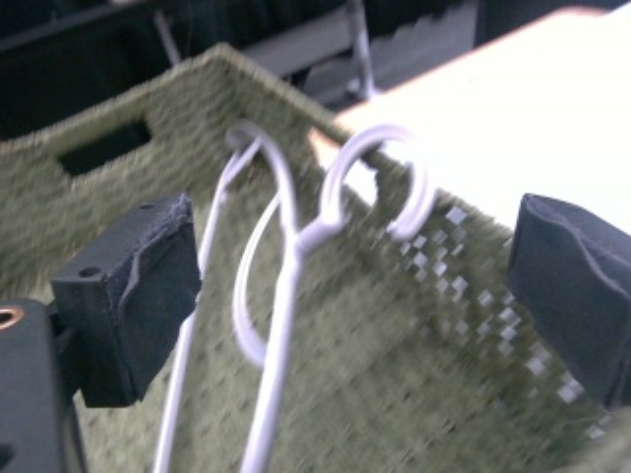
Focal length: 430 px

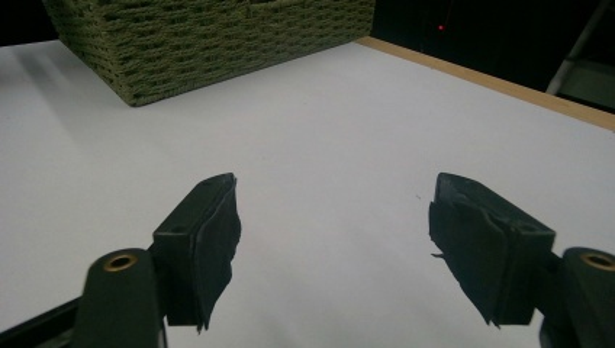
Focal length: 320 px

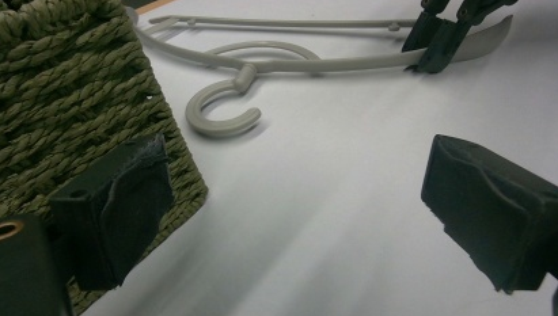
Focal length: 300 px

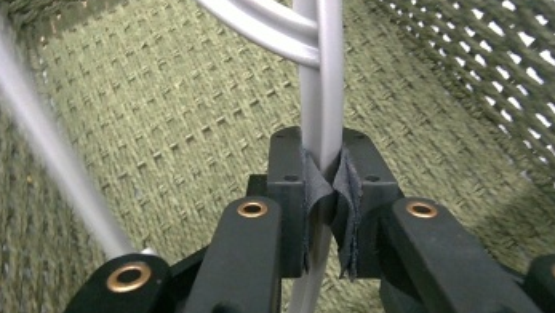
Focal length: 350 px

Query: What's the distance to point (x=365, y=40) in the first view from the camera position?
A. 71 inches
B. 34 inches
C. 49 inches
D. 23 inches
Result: A
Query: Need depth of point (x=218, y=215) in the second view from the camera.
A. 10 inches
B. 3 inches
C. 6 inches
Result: B
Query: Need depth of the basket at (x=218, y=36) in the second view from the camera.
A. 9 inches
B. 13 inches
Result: B
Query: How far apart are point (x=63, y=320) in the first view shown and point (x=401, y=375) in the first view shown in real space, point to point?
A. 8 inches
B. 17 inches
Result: A
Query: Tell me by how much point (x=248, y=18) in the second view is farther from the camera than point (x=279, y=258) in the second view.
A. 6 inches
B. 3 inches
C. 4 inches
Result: A
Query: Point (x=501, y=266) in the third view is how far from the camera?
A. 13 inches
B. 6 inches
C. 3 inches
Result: C
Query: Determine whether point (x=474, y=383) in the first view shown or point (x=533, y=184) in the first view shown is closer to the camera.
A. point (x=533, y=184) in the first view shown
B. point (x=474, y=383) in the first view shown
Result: B
